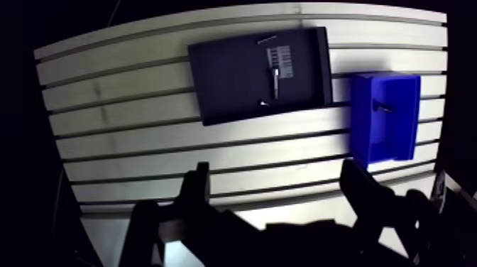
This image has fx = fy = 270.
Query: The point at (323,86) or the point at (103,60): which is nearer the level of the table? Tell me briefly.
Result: It's the point at (103,60).
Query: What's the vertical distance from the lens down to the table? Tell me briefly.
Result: The camera is at 42.7cm.
